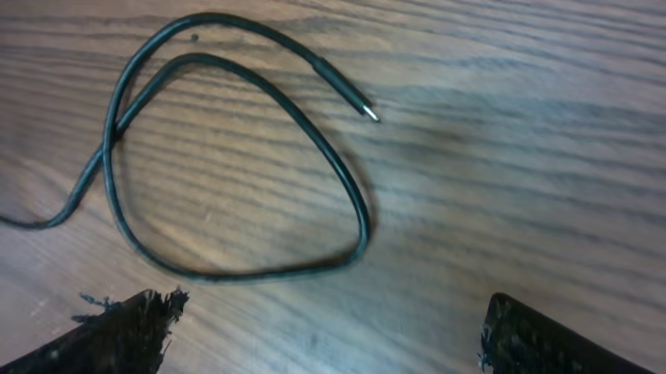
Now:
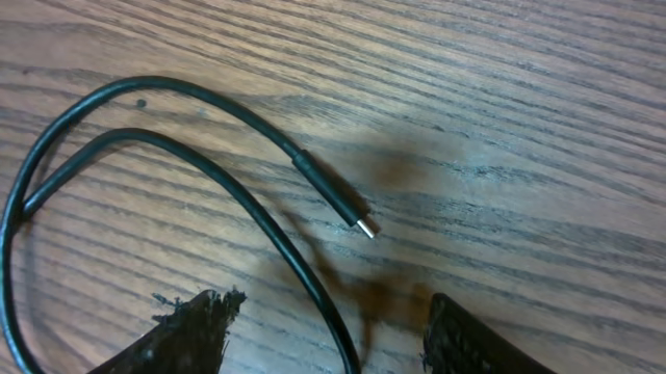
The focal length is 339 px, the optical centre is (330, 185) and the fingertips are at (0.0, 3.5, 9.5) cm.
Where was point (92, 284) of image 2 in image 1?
[168, 181]
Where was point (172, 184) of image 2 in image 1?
[222, 99]
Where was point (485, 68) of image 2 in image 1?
out of view
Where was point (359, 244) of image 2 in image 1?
[368, 131]
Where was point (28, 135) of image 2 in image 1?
[114, 73]
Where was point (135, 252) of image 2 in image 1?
[199, 155]
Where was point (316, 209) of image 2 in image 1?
[334, 106]
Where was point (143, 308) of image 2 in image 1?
[207, 196]
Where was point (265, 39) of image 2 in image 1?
out of view
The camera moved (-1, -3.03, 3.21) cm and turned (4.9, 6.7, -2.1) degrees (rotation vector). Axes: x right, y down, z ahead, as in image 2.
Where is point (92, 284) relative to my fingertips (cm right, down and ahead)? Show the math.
Same point in image 1: (168, 181)
Lens distortion: small
Without the rotation = (168, 181) rotated by (-4.9, -6.7, 2.1) degrees = (116, 204)
Shift in y = 204 − 284 = -80 px
Pixels from centre = 204 − 185 = 19 px
Depth = (focal length × move down − pixels from centre × move ahead) ÷ shift = (339 × (-3.03) − 19 × 3.21) ÷ (-80) = (-1027.17 − 60.99) ÷ (-80) = -1088.16 ÷ (-80) = 13.6 cm
Right of the camera ≈ -9.7 cm
Down from the camera ≈ 4.0 cm
Offset = (right, down, depth) − fingertips = (-9.7, 4.0, 13.6) − (0.0, 3.5, 9.5) = (-9.7, 0.5, 4.1) cm
Is that point where the fingertips would close? no
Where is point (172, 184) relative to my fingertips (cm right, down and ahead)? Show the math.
Same point in image 1: (222, 99)
Lens distortion: small
Without the rotation = (222, 99) rotated by (-4.9, -6.7, 2.1) degrees = (182, 121)
Shift in y = 121 − 184 = -63 px
Pixels from centre = 121 − 185 = -64 px
Depth = (focal length × move down − pixels from centre × move ahead) ÷ shift = (339 × (-3.03) − (-64) × 3.21) ÷ (-63) = (-1027.17 − (-205.44)) ÷ (-63) = -821.73 ÷ (-63) = 13.0 cm
Right of the camera = (x − centre x) × depth ÷ focal length = (172 − 330) × 13.0 ÷ 339 = -6.1 cm
Down from the camera = (y − centre y) × depth ÷ focal length = (184 − 185) × 13.0 ÷ 339 = 0.0 cm
Offset = (right, down, depth) − fingertips = (-6.1, 0.0, 13.0) − (0.0, 3.5, 9.5) = (-6.1, -3.5, 3.5) cm
Is that point where the fingertips would close? no
